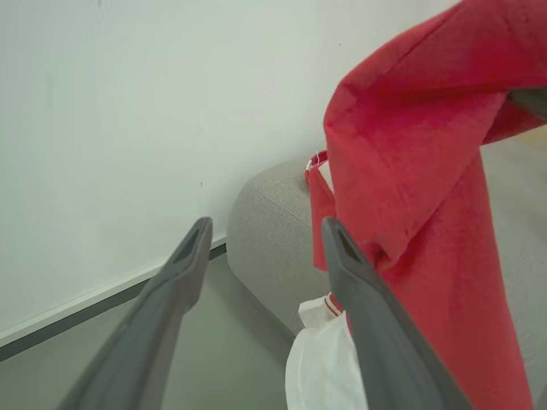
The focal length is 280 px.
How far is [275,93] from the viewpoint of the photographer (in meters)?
0.677

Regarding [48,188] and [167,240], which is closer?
[48,188]

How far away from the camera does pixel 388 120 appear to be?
0.140 meters

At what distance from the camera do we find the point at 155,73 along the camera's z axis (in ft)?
1.521

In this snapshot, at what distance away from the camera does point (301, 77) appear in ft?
2.345

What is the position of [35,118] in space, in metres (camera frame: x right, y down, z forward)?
(-0.338, -0.125, 0.373)

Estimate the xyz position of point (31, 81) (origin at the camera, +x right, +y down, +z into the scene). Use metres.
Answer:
(-0.326, -0.168, 0.352)

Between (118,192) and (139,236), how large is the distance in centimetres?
11.8

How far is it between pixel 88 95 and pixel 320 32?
1.816 feet

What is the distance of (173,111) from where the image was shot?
51.7cm

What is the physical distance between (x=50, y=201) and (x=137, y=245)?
197mm

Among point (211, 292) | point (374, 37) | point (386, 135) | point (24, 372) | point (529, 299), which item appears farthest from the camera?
point (374, 37)

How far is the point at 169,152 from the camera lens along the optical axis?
0.548 m

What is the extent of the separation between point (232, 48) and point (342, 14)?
1.157 ft

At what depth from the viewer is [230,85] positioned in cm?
58.0

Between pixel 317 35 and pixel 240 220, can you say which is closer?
pixel 240 220

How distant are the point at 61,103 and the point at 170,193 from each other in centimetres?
25.6

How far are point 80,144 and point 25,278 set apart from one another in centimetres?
26.1

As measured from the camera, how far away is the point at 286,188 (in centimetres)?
52.0

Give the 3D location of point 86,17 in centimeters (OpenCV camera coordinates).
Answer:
(-25.7, -25.9, 36.5)

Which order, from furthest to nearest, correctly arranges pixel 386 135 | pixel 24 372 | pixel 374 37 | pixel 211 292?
1. pixel 374 37
2. pixel 211 292
3. pixel 24 372
4. pixel 386 135

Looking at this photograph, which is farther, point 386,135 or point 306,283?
point 306,283

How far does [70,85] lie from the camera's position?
0.386 m
